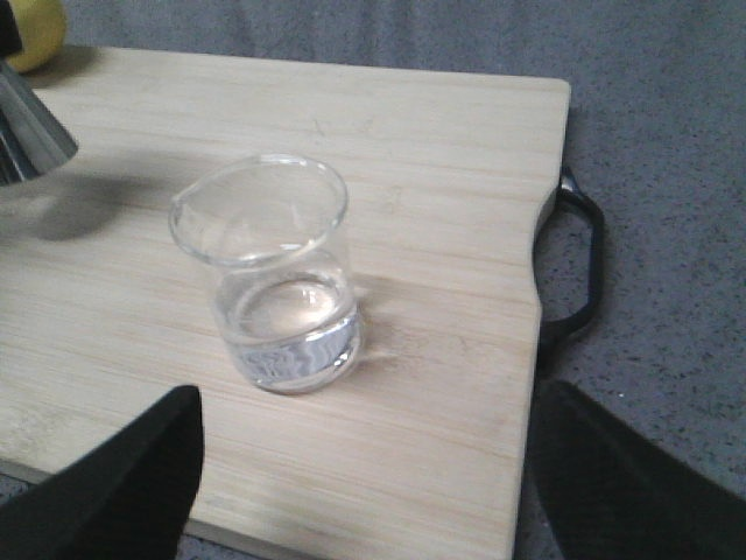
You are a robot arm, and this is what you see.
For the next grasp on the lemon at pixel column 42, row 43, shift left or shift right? left
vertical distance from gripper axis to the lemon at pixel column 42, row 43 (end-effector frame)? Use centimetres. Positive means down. -7.5
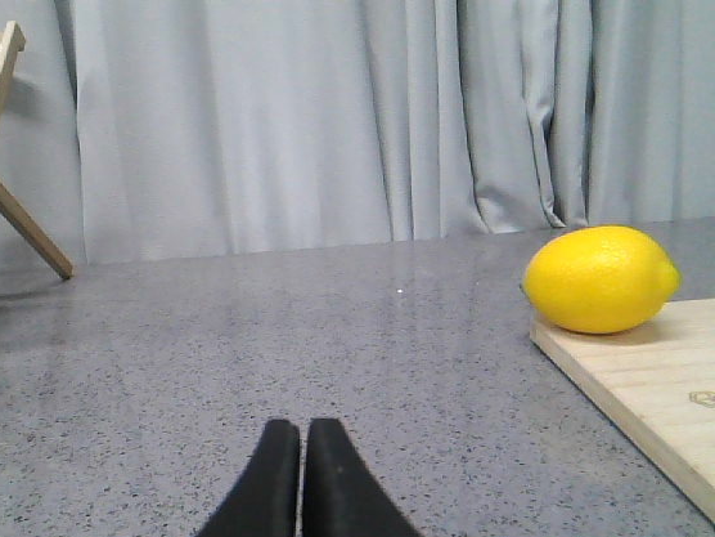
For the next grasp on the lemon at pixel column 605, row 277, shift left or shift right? right
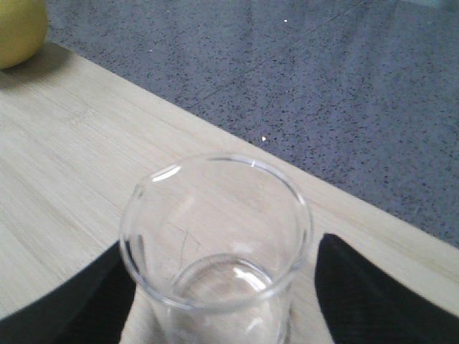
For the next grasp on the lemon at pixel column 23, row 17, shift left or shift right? left
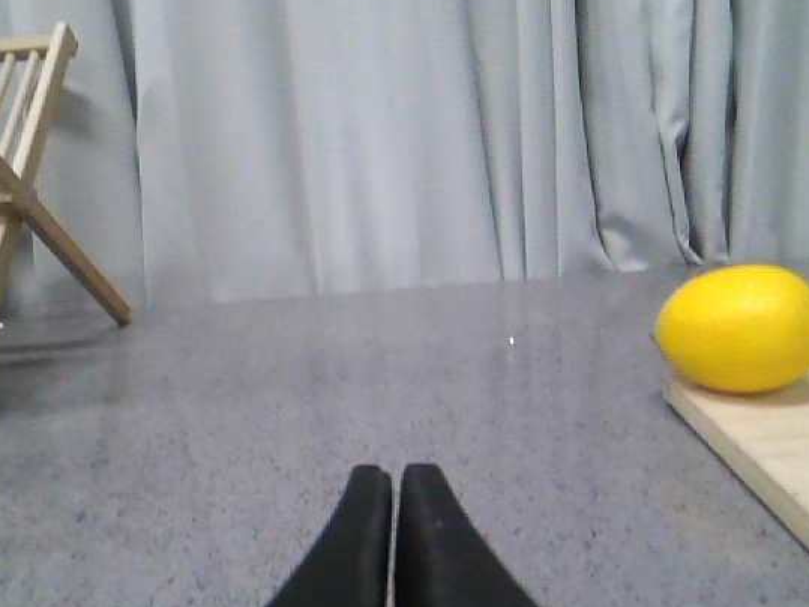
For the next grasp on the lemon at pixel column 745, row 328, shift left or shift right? right
